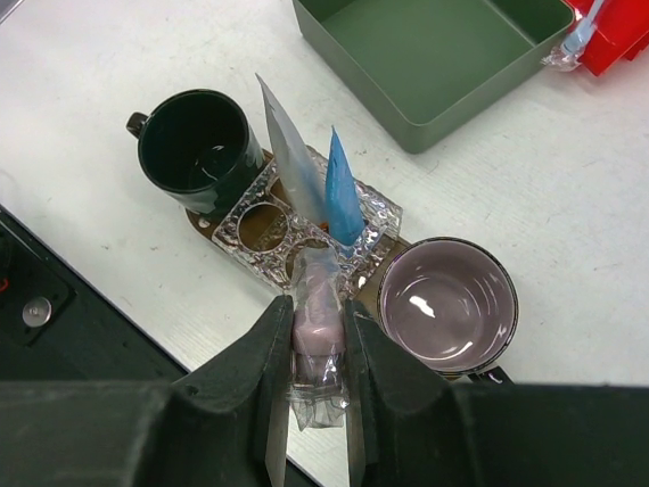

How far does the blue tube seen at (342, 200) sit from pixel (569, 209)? About 25.7 cm.
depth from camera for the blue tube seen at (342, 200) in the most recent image About 26.5 cm.
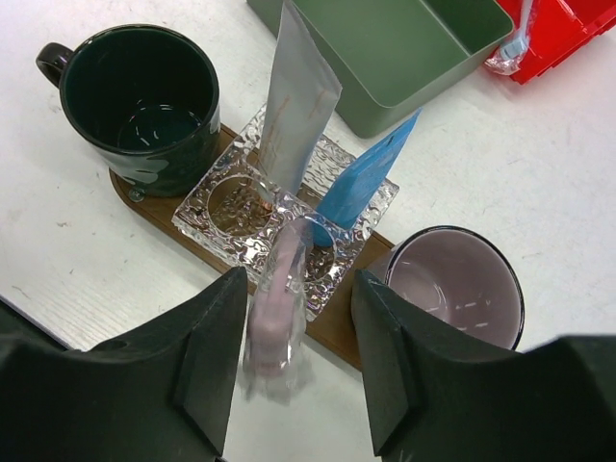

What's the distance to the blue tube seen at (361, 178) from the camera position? About 17.4 cm.
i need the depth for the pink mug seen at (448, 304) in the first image About 36.2 cm.
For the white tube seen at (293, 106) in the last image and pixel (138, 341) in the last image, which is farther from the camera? The white tube seen at (293, 106) in the last image.
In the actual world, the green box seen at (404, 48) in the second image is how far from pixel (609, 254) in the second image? About 30.2 cm.
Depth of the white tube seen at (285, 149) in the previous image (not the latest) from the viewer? About 26.4 cm.
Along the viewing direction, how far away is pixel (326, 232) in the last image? About 22.3 cm.
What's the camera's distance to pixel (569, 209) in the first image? About 40.7 cm.
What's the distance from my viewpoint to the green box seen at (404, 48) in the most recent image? About 40.5 cm.
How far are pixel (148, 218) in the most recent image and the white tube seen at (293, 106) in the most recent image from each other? About 16.9 cm.
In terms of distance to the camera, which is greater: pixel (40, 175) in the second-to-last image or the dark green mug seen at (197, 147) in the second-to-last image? Pixel (40, 175) in the second-to-last image.
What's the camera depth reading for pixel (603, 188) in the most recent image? About 40.5 cm.
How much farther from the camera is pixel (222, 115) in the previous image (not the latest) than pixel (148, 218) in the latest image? 8.6 cm.
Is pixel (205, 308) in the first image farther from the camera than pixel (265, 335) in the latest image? Yes.
